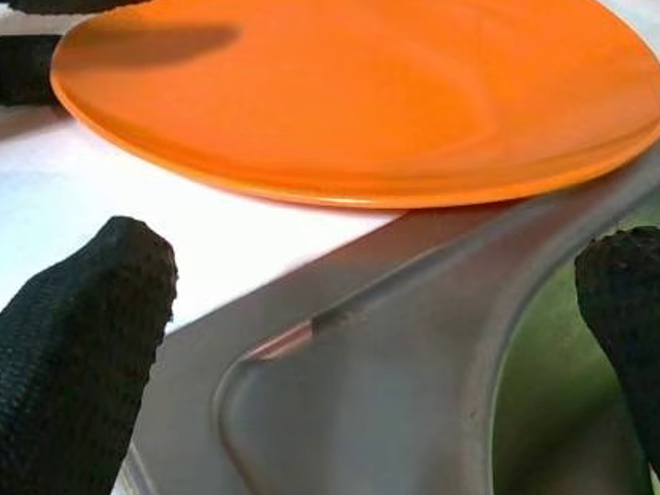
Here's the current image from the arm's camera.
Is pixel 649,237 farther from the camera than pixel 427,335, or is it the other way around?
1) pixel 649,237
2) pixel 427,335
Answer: 2
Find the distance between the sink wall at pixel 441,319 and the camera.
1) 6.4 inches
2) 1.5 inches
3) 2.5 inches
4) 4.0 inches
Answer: 1
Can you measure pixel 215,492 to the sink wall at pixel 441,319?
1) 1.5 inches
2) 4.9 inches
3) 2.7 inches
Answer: 3
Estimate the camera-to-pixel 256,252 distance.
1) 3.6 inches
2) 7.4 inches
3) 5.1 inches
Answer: 2
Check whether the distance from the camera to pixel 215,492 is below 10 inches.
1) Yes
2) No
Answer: 1
